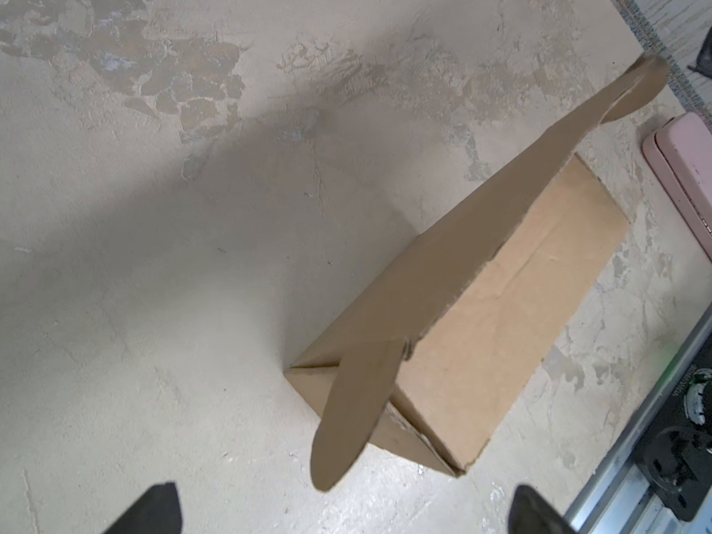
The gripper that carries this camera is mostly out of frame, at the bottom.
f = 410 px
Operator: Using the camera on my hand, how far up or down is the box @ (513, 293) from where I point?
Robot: up 6 millimetres
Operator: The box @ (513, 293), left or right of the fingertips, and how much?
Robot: right 68 millimetres
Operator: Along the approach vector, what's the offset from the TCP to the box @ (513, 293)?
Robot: about 83 millimetres
